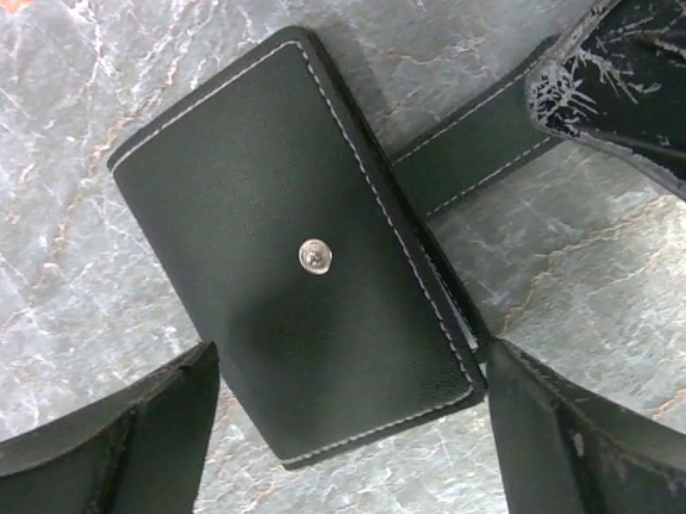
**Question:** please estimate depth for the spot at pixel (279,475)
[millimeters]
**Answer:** About 189 mm.

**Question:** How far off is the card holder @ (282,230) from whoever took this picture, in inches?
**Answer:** The camera is 5.7 in from the card holder @ (282,230).

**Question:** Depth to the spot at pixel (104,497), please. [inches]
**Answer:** Somewhere near 3.2 in.

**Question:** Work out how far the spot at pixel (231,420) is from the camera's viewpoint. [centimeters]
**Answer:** The camera is 19.0 cm from the spot at pixel (231,420).

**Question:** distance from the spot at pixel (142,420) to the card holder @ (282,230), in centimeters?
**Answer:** My estimate is 6.4 cm.

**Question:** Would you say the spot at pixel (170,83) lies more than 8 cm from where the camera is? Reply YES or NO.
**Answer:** YES.

